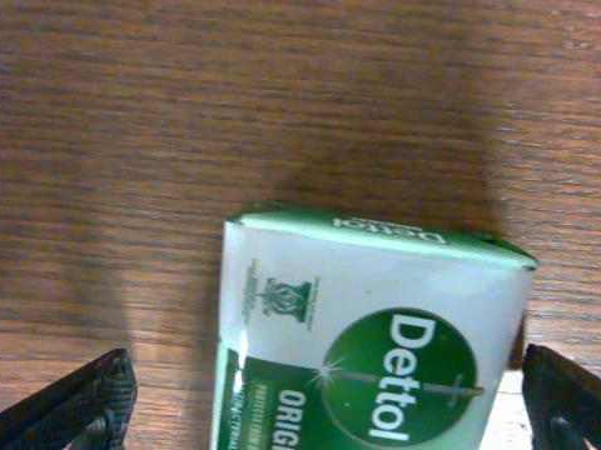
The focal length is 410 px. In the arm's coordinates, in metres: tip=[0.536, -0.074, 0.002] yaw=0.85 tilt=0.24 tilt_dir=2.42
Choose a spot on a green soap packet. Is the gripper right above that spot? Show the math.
Green soap packet: pixel (373, 338)
Spot straight below the gripper: (317, 372)
Offset right in the picture ≈ 0.010 m
Offset up in the picture ≈ 0.018 m
Picture right, in the arm's axes = (cos(yaw), sin(yaw)) = (cos(0.85), sin(0.85)) = (0.660, 0.751)
Picture up, in the arm's axes = (-sin(yaw), cos(yaw)) = (-0.751, 0.660)
Move = offset right · picture right + offset up · picture up = 0.010 · (0.660, 0.751) + 0.018 · (-0.751, 0.660) = (-0.007, 0.019) m
New position = tip + move = (0.536, -0.074) + (-0.007, 0.019) = (0.529, -0.055) m
Length of the move = √((-0.007)² + 0.019²) = 0.02025 m
Lined up (within 0.02 m)? 0.02025 ≥ 0.02, so no
